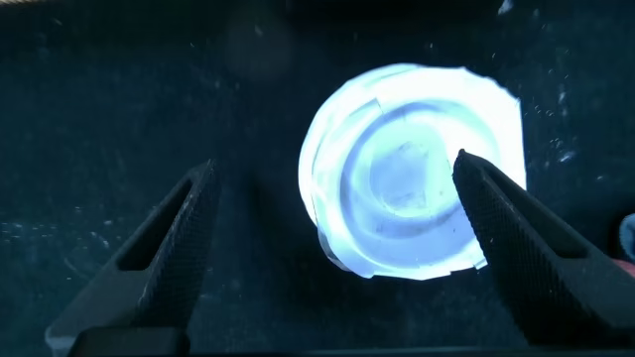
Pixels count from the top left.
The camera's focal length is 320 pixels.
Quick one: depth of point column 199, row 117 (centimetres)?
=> 15.1 centimetres.
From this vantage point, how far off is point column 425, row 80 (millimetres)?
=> 127 millimetres.
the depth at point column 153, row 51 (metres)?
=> 0.141 metres.
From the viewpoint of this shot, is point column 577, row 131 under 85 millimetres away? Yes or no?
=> No.
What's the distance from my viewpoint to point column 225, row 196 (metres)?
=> 0.164 metres.
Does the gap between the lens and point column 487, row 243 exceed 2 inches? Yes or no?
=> Yes.
